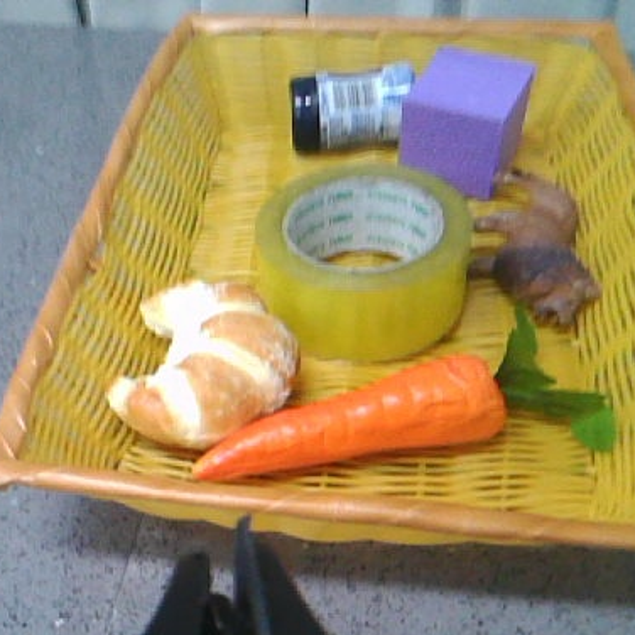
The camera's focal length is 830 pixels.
Does the left side of the frame lie nearer to the orange carrot than the right side does? -> no
If this photo were flipped vertically, would the tape appear on the right or left side of the gripper? -> right
Does a rightward nudge carry the orange carrot away from the centre or toward the centre of the image? -> away from the centre
